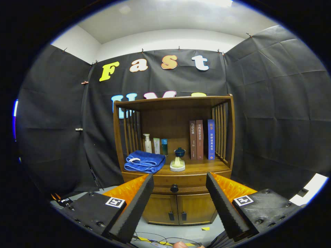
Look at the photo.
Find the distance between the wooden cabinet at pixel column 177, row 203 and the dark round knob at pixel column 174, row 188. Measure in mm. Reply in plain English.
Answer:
I get 179 millimetres.
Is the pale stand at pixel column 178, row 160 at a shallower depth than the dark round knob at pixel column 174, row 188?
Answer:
No
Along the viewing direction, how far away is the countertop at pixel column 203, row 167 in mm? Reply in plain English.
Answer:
About 510 millimetres from the camera.
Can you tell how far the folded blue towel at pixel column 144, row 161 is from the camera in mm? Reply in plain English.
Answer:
Roughly 522 millimetres from the viewpoint.
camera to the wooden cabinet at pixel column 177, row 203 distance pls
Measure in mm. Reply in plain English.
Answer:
465 millimetres, roughly.
